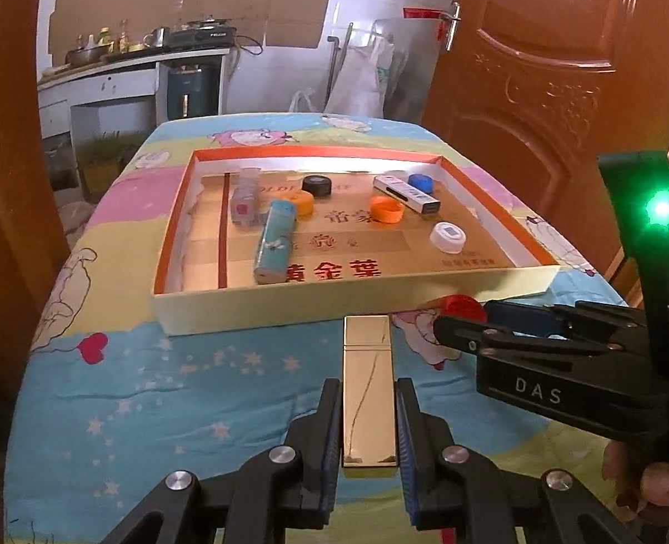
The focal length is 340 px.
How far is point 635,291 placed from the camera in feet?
1.52

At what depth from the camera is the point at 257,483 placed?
0.06m

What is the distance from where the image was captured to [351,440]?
0.319 feet

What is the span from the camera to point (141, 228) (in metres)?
0.26

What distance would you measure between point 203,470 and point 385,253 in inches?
7.87

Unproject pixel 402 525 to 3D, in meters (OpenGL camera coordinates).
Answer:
(0.027, -0.111, -0.117)

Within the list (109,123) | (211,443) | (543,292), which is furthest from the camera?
(109,123)

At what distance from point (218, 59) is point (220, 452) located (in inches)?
67.62

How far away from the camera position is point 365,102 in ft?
4.54

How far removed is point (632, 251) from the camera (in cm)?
8.0

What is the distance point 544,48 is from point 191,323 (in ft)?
2.84

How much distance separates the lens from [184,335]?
0.18 meters

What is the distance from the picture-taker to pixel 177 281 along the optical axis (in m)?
0.21

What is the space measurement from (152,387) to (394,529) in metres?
0.14

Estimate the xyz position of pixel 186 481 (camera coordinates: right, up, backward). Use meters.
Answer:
(-0.036, -0.047, -0.062)

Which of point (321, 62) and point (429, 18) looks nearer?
point (429, 18)

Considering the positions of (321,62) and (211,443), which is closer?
(211,443)

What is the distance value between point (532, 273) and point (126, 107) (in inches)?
81.10

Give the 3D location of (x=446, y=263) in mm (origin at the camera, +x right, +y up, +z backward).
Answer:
(91, 7, -270)

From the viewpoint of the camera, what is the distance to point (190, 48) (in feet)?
3.97

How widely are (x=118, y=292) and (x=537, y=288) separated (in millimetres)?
323

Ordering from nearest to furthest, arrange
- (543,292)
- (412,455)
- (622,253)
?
(412,455)
(543,292)
(622,253)

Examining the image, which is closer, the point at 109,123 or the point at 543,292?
the point at 543,292
